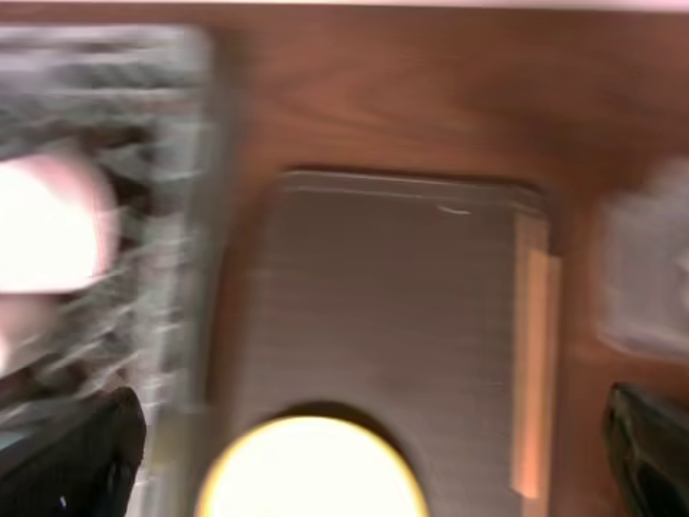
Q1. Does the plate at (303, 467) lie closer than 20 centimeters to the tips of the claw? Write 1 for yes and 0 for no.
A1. 0

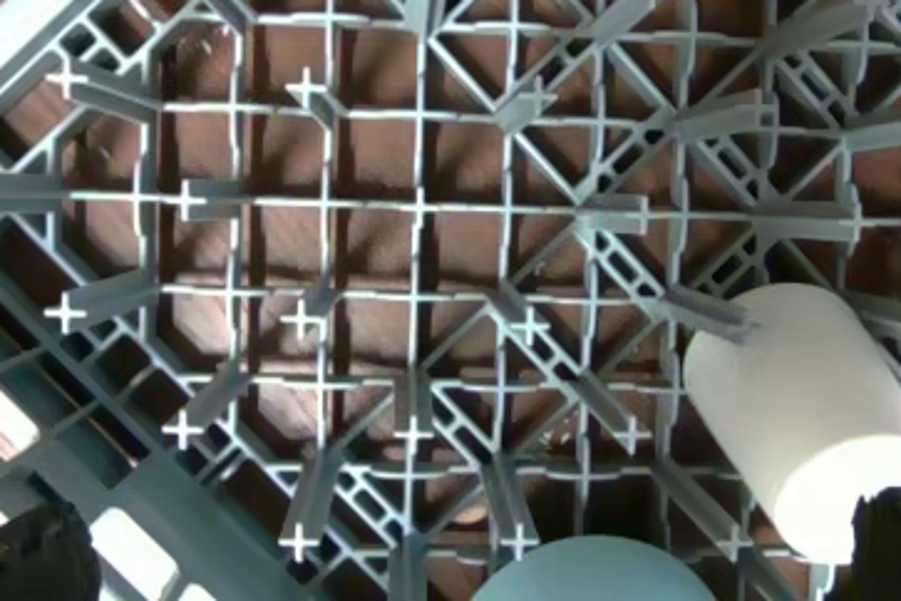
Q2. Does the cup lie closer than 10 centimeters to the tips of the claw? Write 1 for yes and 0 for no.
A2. 0

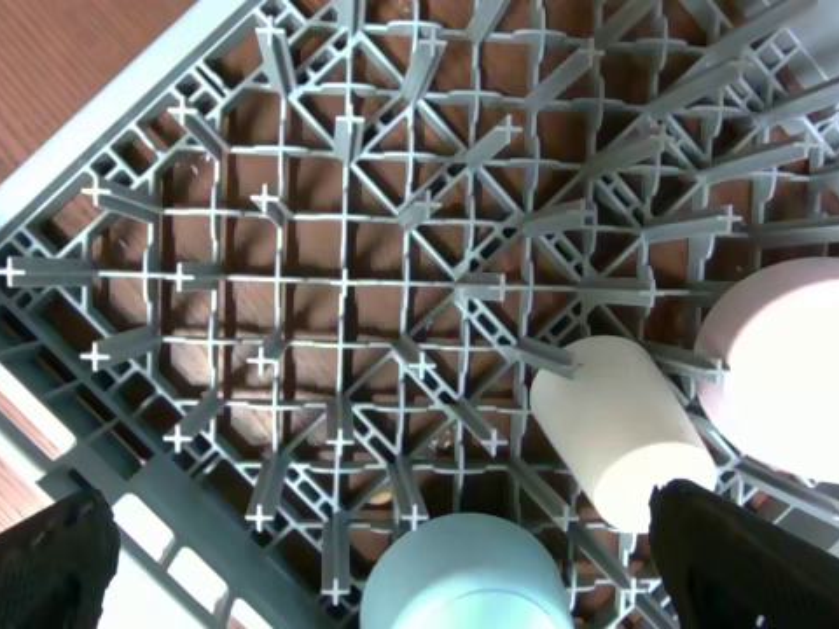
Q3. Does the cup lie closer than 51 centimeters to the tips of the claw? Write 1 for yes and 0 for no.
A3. 1

